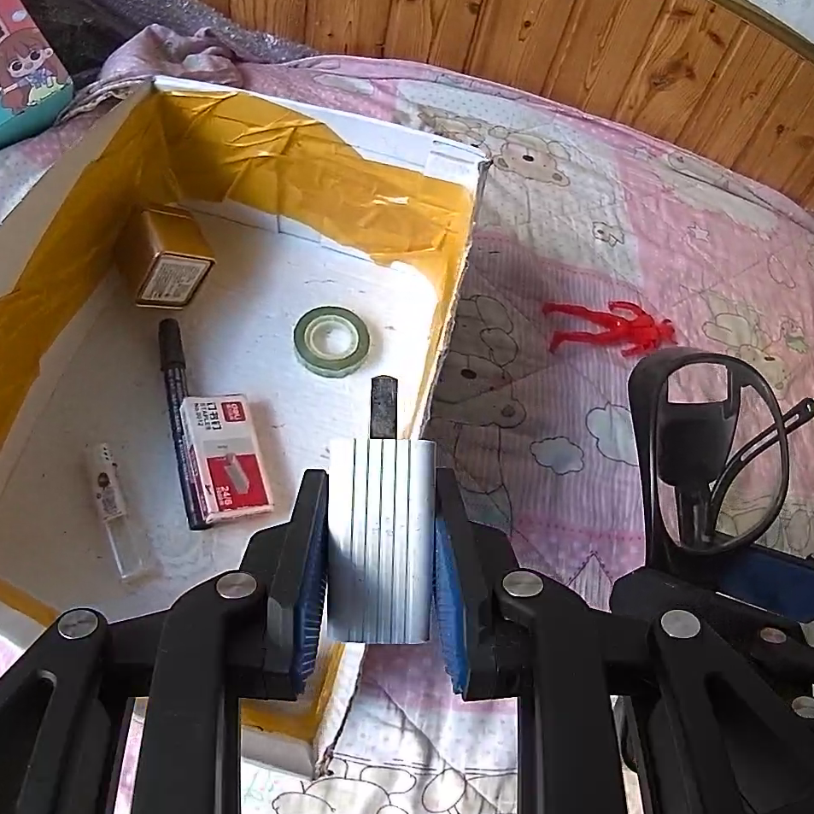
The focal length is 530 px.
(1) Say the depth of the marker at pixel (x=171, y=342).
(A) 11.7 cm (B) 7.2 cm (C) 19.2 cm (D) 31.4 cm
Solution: D
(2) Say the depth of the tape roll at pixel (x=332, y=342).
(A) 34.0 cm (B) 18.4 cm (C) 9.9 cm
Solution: A
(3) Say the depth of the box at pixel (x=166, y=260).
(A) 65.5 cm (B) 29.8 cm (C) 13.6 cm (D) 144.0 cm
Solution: B
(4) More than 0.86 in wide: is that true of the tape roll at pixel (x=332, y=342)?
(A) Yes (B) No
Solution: A
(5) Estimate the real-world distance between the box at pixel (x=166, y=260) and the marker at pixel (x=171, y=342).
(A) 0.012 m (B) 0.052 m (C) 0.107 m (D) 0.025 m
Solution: B
